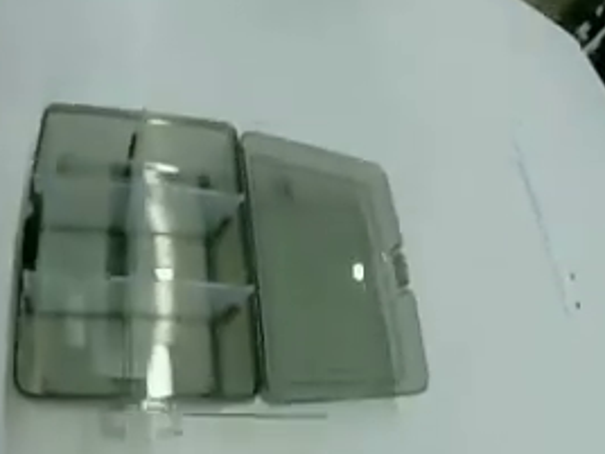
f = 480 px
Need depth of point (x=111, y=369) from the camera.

about 229 mm

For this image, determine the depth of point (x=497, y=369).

about 361 mm

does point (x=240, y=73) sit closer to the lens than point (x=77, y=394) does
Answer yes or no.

no

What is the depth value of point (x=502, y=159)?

about 510 mm

